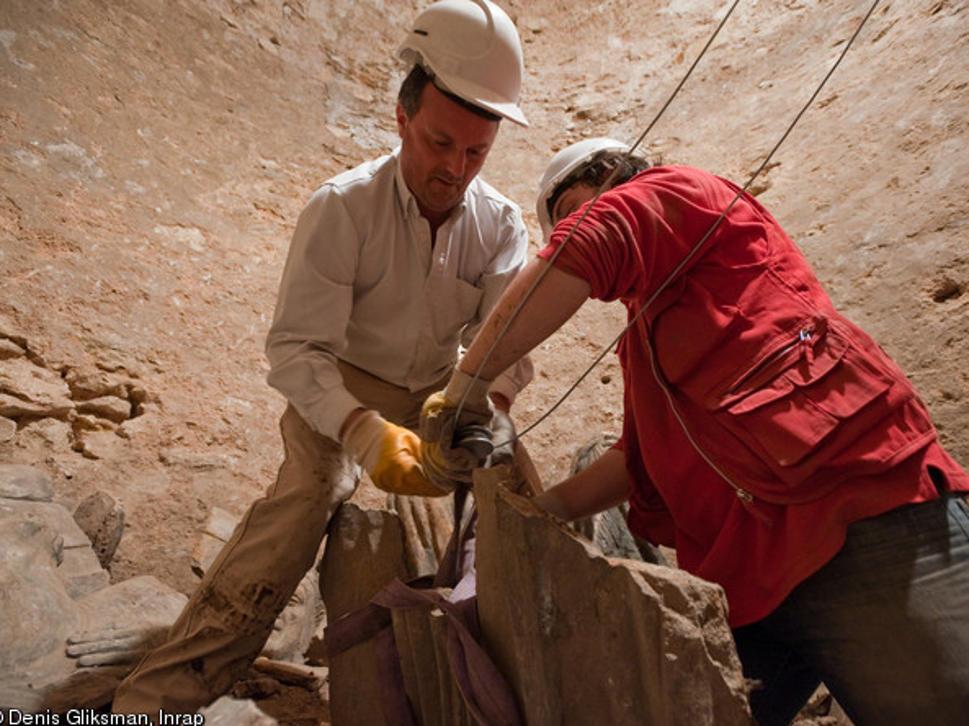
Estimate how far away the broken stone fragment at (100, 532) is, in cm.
240.4
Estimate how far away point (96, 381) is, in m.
2.865
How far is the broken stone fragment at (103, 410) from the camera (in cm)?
285.4
